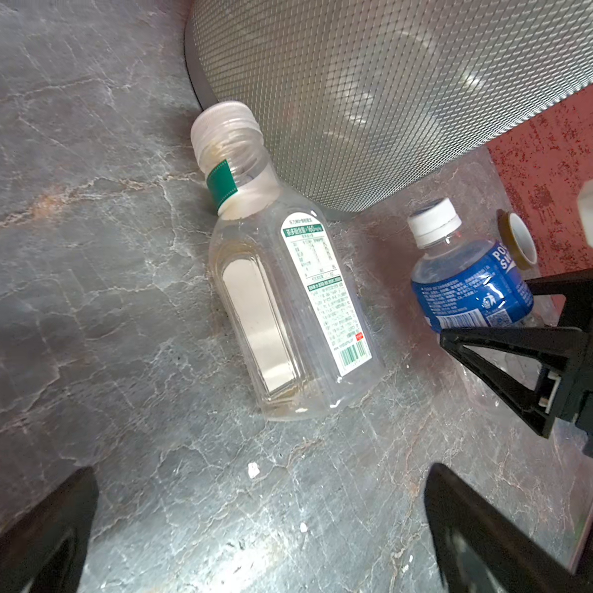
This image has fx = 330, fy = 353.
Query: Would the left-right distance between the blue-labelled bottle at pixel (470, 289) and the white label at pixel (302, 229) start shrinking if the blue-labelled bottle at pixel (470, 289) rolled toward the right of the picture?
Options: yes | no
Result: no
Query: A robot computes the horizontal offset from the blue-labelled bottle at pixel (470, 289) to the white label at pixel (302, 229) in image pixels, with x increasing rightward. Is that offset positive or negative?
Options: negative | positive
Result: negative
